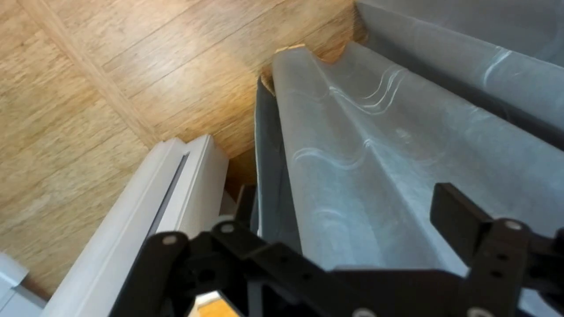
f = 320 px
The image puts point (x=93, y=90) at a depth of 119.2 cm.
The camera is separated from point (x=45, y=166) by 134.3 cm.
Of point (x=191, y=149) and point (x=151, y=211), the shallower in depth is point (x=151, y=211).
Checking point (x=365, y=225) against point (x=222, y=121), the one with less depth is point (x=365, y=225).
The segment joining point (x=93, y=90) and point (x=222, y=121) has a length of 47.9 cm.
